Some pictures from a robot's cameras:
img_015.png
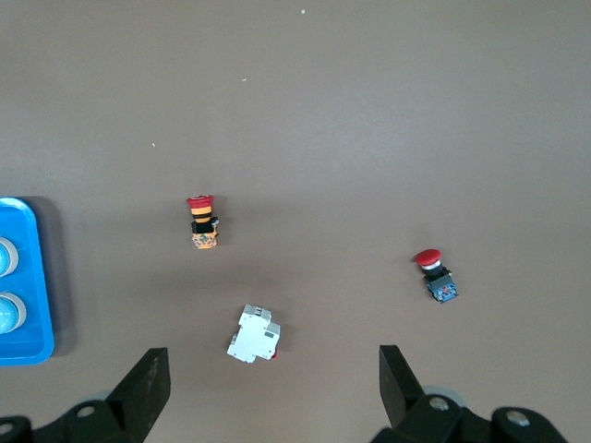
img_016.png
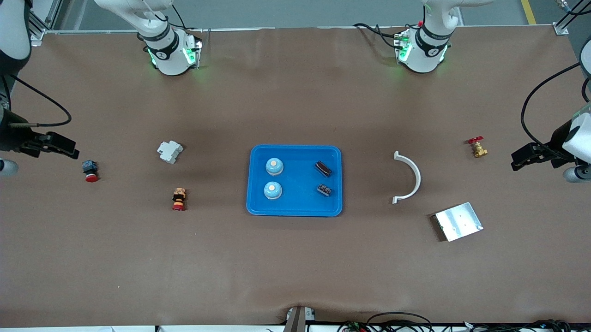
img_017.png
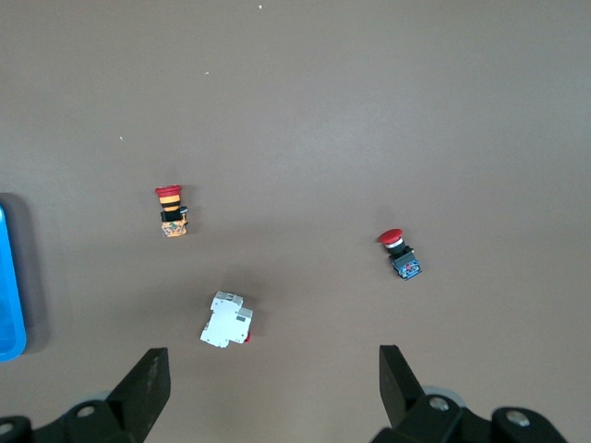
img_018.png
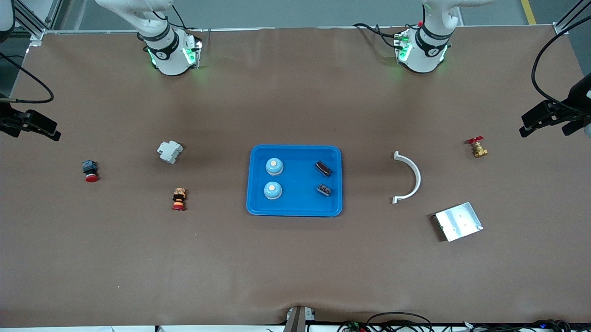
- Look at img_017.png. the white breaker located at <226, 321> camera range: 56 cm
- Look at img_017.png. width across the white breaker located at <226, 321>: 6 cm
